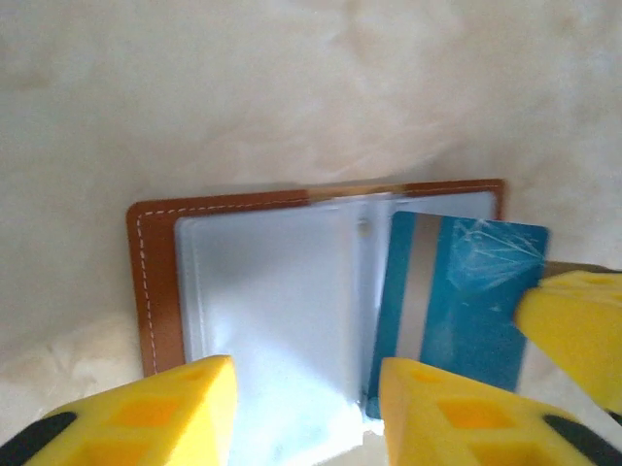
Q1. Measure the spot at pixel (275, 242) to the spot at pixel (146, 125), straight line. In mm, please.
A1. 51

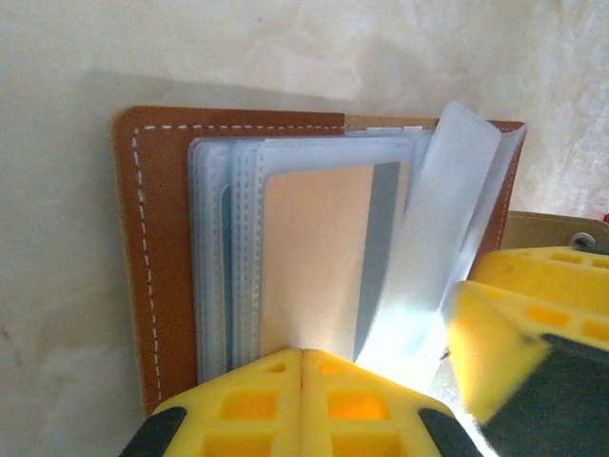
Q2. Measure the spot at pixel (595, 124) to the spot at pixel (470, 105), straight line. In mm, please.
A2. 214

